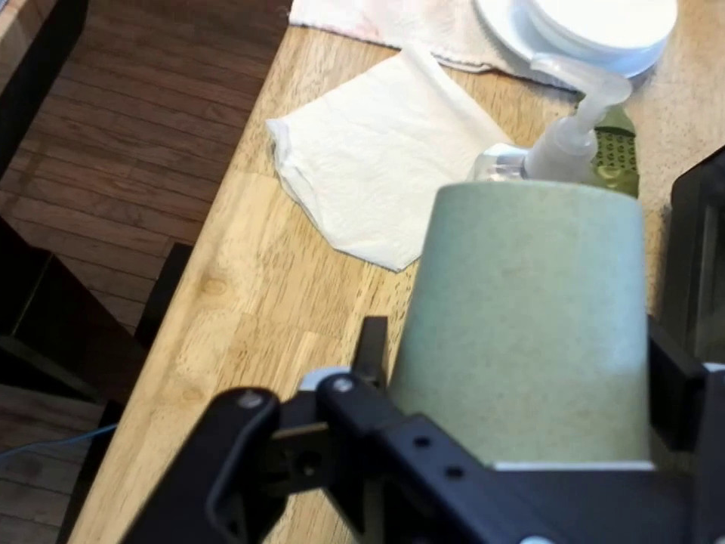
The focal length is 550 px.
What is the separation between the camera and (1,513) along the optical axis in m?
1.109

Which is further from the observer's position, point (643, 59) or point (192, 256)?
point (643, 59)

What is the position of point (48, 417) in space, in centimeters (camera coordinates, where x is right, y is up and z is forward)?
(-63.5, -29.6, 117.8)

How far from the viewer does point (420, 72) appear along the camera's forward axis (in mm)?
430

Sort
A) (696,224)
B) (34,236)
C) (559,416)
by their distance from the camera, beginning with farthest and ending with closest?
(34,236) > (696,224) > (559,416)

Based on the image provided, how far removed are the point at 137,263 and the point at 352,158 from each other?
1005mm

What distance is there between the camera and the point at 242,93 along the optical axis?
1.463m

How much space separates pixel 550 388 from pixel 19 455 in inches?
51.24

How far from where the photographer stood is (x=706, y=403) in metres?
0.104

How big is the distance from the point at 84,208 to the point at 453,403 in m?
1.365

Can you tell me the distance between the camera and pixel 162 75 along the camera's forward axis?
146.0 centimetres

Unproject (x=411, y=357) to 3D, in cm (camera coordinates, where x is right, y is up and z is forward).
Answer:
(1.2, -2.1, 13.3)

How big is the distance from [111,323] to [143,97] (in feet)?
2.683

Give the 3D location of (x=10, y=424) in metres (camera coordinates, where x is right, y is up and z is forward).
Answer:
(-0.704, -0.306, 1.169)

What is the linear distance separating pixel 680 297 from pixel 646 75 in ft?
0.702

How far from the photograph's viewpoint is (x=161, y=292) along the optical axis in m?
1.223

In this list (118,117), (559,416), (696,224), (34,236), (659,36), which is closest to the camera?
(559,416)

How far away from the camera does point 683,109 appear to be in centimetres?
44.6

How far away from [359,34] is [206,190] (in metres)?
0.983

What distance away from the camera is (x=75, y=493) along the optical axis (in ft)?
3.706

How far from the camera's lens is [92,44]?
147.7 centimetres

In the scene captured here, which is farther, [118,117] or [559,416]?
[118,117]

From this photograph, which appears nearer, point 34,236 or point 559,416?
point 559,416
